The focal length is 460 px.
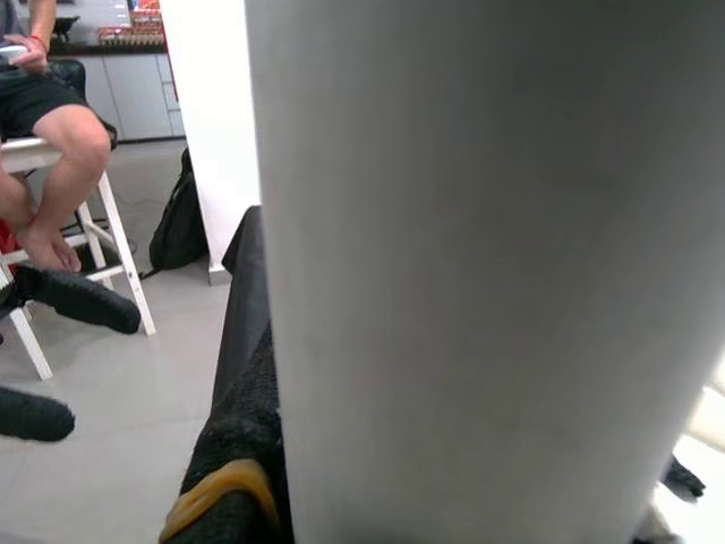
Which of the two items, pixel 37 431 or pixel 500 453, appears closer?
pixel 500 453

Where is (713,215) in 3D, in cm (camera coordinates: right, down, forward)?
(3.9, -0.6, 5.1)

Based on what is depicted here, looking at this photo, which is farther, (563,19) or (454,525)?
(454,525)

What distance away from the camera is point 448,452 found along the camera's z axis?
0.205ft

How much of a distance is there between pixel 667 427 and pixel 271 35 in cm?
7.3

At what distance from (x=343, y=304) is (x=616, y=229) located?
0.044m

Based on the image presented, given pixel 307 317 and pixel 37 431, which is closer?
pixel 307 317

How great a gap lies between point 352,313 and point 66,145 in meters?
1.430

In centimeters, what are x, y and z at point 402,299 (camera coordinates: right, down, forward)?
(0.5, 0.4, 5.6)

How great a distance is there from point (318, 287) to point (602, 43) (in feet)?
0.179

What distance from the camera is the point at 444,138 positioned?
0.049 metres

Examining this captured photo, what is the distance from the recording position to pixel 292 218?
0.211 ft

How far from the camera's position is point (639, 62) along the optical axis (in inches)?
1.83

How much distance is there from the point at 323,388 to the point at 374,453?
12 millimetres

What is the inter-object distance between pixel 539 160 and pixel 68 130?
4.809ft

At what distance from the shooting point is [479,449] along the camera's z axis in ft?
0.201

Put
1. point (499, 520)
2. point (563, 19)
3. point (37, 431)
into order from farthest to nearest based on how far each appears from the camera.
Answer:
point (37, 431)
point (499, 520)
point (563, 19)

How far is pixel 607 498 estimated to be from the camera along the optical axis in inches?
2.52

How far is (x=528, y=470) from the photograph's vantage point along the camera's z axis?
0.203ft

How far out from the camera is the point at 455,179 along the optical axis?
5.0 centimetres

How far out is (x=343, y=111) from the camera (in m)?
0.052

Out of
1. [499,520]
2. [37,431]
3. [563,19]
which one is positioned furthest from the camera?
[37,431]

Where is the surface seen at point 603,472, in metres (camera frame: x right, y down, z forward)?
(0.033, 0.028, 0.062)
